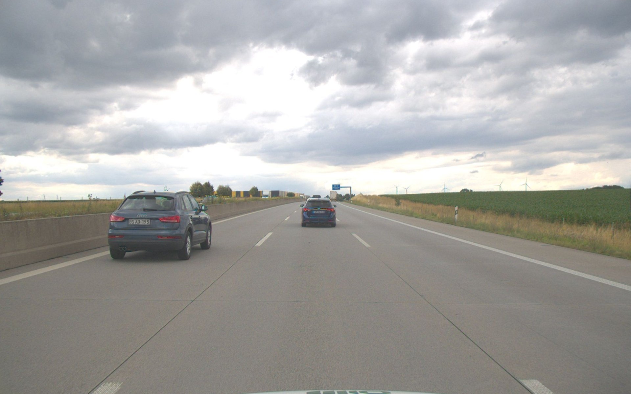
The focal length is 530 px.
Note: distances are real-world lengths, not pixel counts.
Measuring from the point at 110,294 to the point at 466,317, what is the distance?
5313 mm

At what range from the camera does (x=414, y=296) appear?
8305mm

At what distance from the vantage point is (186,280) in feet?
31.2

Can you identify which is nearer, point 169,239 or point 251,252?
point 169,239

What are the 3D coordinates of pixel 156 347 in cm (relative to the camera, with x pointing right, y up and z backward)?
(-163, -146, -527)

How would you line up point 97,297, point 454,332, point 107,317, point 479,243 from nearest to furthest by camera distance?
point 454,332 → point 107,317 → point 97,297 → point 479,243

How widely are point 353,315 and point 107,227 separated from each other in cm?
525

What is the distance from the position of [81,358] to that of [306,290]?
4.26 m

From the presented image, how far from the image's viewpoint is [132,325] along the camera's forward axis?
20.5ft

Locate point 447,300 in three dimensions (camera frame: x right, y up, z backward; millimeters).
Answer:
(1901, -1536, -7987)

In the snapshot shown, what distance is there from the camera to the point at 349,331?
19.9ft

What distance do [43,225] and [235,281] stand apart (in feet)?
18.3

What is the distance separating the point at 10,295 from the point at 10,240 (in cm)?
345

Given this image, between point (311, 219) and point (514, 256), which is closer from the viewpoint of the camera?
point (514, 256)

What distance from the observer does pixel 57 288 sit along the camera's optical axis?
858 cm

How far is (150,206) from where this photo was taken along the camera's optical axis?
399 inches

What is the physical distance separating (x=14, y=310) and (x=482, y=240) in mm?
16112

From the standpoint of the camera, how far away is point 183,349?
209 inches

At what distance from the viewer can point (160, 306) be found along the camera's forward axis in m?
7.34

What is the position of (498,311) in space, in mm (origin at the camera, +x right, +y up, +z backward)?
(2427, -1536, -7254)

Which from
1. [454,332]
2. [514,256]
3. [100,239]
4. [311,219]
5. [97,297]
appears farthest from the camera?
[311,219]

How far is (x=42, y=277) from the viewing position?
9690 millimetres

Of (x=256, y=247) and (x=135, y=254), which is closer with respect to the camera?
(x=135, y=254)
